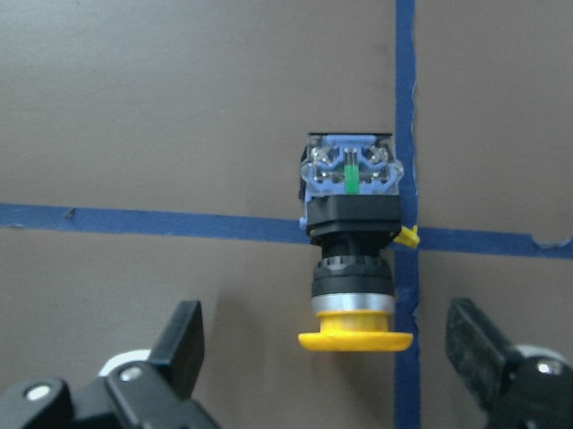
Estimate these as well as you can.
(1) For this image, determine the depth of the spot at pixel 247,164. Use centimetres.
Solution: Approx. 18.0 cm.
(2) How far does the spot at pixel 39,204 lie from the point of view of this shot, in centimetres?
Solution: Approx. 17.2 cm.
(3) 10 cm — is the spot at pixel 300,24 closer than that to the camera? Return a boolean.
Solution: False
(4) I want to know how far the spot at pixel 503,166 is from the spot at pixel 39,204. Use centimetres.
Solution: Approx. 19.8 cm.
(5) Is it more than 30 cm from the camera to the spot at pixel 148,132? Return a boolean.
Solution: False
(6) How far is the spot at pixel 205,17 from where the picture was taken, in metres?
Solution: Approx. 0.198 m.
